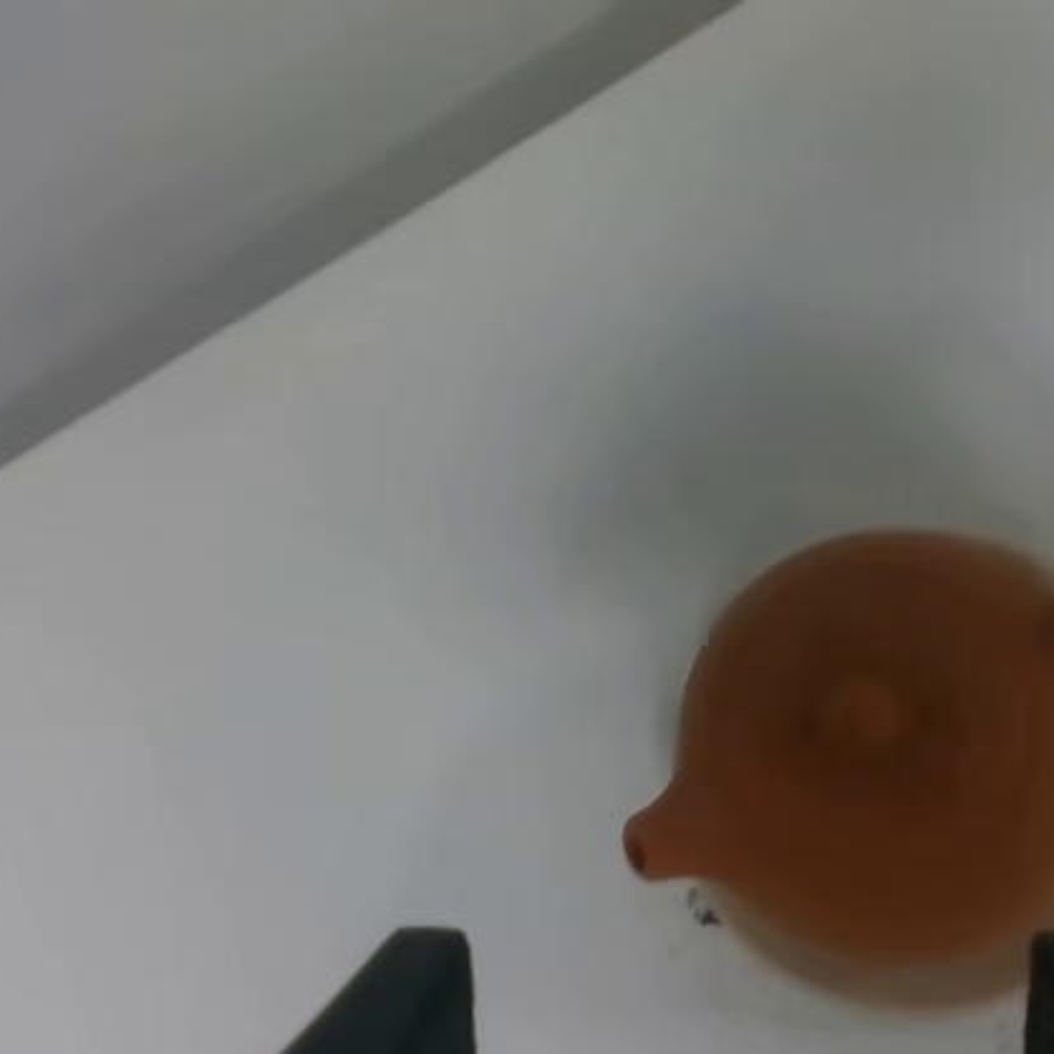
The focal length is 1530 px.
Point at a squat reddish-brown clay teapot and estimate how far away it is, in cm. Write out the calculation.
Position in the image: (911, 745)
Endpoints: (817, 947), (984, 544)
Size in pixels = √((984 − 817)² + (947 − 544)²) = 436 px
True size ≈ 10.3 cm
Depth = focal length × true size / size in pixels = 1530 × 10.3 / 436 = 36.1 cm
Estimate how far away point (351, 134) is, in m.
0.454
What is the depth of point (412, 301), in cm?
43.6
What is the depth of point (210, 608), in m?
0.423
